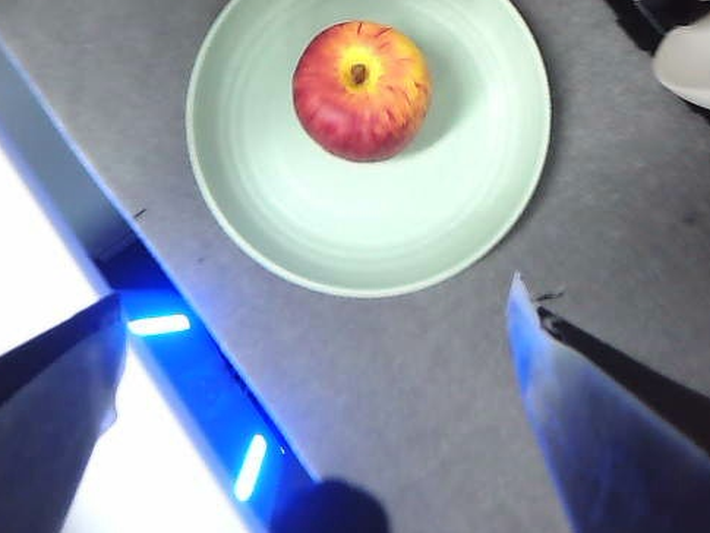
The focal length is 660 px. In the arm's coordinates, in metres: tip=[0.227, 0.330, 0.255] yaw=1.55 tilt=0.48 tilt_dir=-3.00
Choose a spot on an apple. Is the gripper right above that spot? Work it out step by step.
Apple: at (360, 84)
Spot straight below the gripper: (353, 274)
Offset right in the image ≈ 0.004 m
Offset up in the image ≈ 0.092 m
Image right, in the arm's axes = (cos(yaw), sin(yaw)) = (cos(1.55), sin(1.55)) = (0.021, 1.000)
Image up, in the arm's axes = (-sin(yaw), cos(yaw)) = (-1.000, 0.021)
Move = offset right × image right + offset up × image up = 0.004 × (0.021, 1.000) + 0.092 × (-1.000, 0.021) = (-0.092, 0.006) m
Goal = tip + move = (0.227, 0.330) + (-0.092, 0.006) = (0.135, 0.336) m
Length of the move = √((-0.092)² + 0.006²) = 0.092 m
Lined up (within 0.02 m)? 0.092 ≥ 0.02, so no
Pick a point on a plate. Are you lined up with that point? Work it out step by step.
Plate: at (341, 227)
Spot straight below the gripper: (353, 274)
Offset right in the image ≈ -0.008 m
Offset up in the image ≈ 0.026 m
Image right, in the arm's axes = (cos(yaw), sin(yaw)) = (cos(1.55), sin(1.55)) = (0.021, 1.000)
Image up, in the arm's axes = (-sin(yaw), cos(yaw)) = (-1.000, 0.021)
Move = offset right × image right + offset up × image up = -0.008 × (0.021, 1.000) + 0.026 × (-1.000, 0.021) = (-0.026, -0.007) m
Goal = tip + move = (0.227, 0.330) + (-0.026, -0.007) = (0.201, 0.323) m
Length of the move = √((-0.026)² + (-0.007)²) = 0.027 m
Lined up (within 0.02 m)? 0.027 ≥ 0.02, so no
